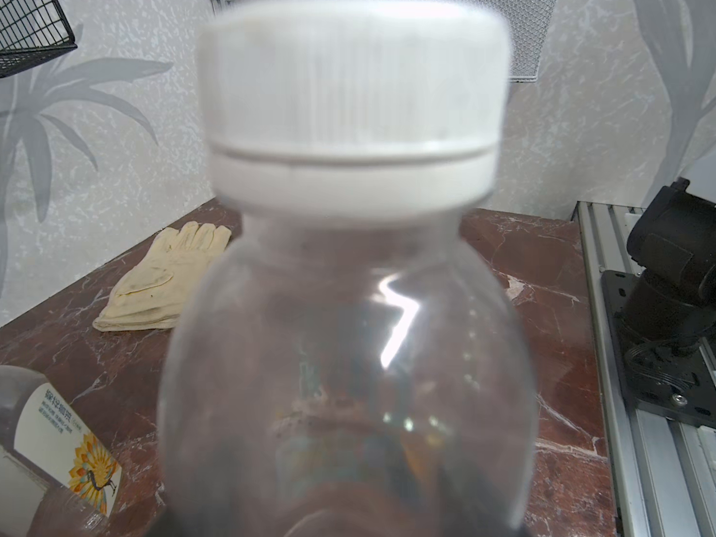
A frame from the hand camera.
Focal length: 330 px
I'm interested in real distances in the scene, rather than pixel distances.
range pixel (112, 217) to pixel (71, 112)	6.4 inches.
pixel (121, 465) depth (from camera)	11.0 inches.
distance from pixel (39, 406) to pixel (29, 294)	16.1 inches.
